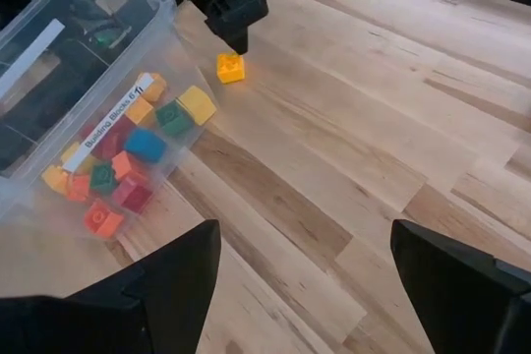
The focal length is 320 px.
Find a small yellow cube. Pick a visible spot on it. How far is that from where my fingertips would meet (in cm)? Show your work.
Where the fingertips would meet: at (310, 231), depth ≈ 10.9 cm
Small yellow cube: at (141, 113), depth ≈ 31.5 cm
Ahead = object depth - fingertip depth = 31.5 - 10.9 = 20.6 cm
Right of the fingertips ≈ -14.7 cm
Down from the fingertips ≈ -8.1 cm
Straight-line distance = √(ahead² + right² + down²) = √(20.6² + (-14.7)² + (-8.1)²) = 26.6 cm
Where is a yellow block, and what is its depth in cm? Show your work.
Location: (193, 99)
Edge pixels: (189, 112), (208, 95)
Apparent span = √((208 - 189)² + (112 - 95)²) = 25 px
Real span ≈ 3.1 cm
Distance from the camera = focal length · real span / apparent span = 320 · 3.1 / 25 = 39.7 cm
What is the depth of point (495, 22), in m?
0.35
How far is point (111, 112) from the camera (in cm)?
28.8
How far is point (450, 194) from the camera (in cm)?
29.1
